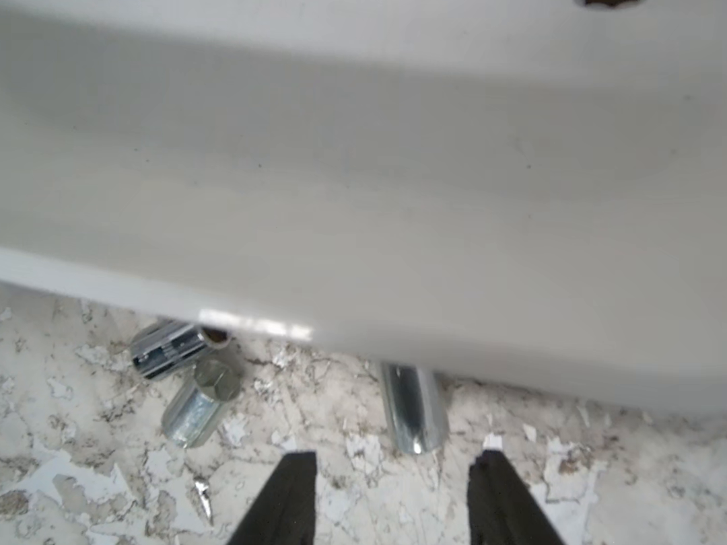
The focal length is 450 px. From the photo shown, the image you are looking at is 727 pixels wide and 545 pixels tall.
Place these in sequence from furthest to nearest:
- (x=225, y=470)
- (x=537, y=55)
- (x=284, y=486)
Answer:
1. (x=225, y=470)
2. (x=537, y=55)
3. (x=284, y=486)

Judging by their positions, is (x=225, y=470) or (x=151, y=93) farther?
(x=225, y=470)

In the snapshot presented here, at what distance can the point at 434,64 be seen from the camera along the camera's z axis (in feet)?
0.36

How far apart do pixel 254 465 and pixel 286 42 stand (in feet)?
0.40

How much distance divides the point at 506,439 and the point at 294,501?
7.3cm

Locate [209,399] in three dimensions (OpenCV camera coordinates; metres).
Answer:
(-0.043, 0.033, 0.133)

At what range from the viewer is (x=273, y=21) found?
11.8 centimetres

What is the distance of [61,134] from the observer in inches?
5.53

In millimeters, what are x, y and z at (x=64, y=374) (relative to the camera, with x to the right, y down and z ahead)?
(-102, 32, 163)

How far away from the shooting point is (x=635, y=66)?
102 mm

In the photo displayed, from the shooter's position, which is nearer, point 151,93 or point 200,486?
point 151,93

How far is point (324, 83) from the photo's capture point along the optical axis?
4.66 inches

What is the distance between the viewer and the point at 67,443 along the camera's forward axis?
16.8cm

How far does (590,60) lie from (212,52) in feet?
0.33

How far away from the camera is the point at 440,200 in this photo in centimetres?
11.6

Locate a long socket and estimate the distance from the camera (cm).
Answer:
(412, 407), 13.5 cm

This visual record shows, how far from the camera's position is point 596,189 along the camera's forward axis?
109 mm

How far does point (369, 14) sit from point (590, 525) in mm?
144
